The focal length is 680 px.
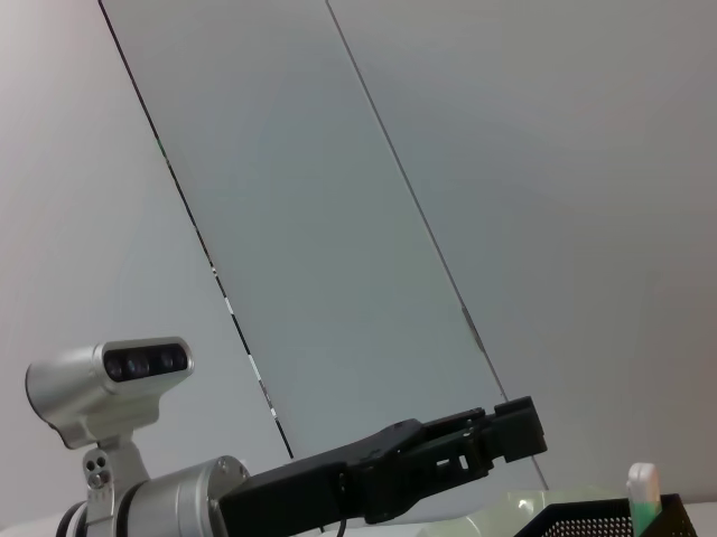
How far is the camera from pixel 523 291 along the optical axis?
0.610 metres

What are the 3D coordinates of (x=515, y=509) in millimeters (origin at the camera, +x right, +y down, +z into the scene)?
(118, 189, 538)

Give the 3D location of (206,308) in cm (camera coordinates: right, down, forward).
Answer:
(-22.2, 5.3, 94.9)

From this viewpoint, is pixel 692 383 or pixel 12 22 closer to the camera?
pixel 692 383

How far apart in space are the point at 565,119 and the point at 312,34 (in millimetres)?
300

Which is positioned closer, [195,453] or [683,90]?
[683,90]

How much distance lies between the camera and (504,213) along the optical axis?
601 millimetres

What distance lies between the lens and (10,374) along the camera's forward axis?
792 millimetres

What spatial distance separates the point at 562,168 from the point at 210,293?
1.865 ft

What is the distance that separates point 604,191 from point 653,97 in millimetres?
79

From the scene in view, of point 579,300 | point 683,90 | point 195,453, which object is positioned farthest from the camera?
point 195,453

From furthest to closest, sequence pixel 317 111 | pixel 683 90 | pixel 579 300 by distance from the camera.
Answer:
pixel 317 111
pixel 579 300
pixel 683 90

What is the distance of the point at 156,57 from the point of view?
3.043 ft

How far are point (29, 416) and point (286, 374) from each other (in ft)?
1.007

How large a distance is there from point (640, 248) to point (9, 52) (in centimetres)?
82.0

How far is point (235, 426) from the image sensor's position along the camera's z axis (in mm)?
922

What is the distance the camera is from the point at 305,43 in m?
0.717

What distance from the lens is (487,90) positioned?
1.901ft

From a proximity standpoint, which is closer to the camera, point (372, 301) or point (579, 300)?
point (579, 300)

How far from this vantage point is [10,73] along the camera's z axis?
89.2cm

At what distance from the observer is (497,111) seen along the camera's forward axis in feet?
1.897

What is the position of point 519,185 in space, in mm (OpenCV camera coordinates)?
(131, -73, 583)

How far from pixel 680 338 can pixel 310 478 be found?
0.325 metres
